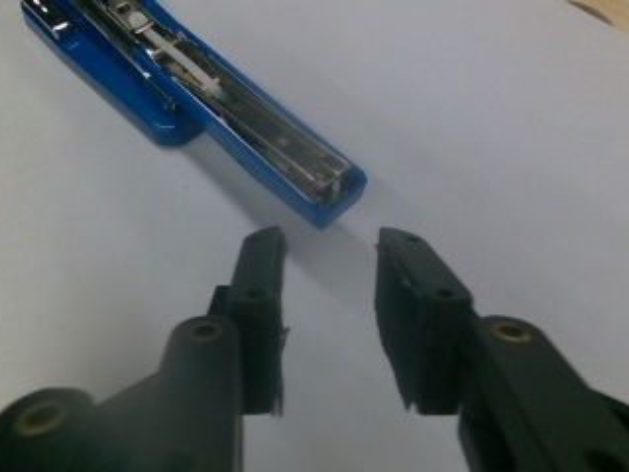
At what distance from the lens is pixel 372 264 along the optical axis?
0.174 meters

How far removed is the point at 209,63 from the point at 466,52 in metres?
0.143

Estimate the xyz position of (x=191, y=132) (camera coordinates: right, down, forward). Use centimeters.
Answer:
(-5.6, -4.7, 19.1)

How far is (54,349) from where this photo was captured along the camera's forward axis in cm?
14.9

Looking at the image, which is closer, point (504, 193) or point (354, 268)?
point (354, 268)

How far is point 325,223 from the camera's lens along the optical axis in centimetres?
14.8

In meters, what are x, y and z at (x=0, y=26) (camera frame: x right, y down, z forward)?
(-0.168, -0.112, 0.218)

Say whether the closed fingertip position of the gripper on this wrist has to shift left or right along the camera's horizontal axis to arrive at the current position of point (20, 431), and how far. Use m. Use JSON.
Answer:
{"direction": "left", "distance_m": 0.041}

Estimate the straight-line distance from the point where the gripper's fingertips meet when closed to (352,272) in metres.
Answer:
0.061

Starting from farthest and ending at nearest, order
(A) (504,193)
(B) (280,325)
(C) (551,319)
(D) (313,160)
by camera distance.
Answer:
(A) (504,193), (C) (551,319), (D) (313,160), (B) (280,325)

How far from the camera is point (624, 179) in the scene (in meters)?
0.204

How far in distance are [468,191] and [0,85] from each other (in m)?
0.230

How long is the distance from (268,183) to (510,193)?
0.364 ft

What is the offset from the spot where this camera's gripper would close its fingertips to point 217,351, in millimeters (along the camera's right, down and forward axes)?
(-18, 12, -47)

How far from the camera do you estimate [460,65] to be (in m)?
0.230

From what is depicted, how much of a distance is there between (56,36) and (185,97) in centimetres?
9.2

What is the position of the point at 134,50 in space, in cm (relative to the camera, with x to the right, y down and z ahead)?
(-7.9, -8.1, 18.1)

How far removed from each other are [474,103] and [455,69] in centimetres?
2.4

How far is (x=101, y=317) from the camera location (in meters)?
0.156

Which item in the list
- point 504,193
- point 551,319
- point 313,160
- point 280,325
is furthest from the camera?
point 504,193

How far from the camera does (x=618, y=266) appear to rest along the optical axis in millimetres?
183

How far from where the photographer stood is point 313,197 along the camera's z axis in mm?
144

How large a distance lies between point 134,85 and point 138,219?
0.215 feet

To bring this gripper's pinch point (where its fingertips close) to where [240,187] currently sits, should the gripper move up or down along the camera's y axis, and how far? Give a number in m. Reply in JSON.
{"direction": "up", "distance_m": 0.027}

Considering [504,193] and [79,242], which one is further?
[504,193]

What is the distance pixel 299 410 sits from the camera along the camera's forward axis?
0.148m
